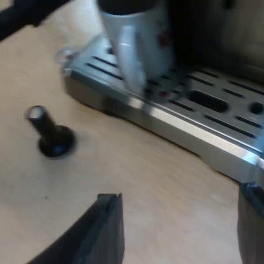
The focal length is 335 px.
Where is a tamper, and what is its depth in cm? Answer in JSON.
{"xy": [49, 135], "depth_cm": 43.7}
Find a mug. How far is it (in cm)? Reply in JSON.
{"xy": [138, 44], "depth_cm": 39.7}
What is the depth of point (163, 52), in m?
0.429
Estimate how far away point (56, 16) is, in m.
0.629
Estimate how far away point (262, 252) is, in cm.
9.8
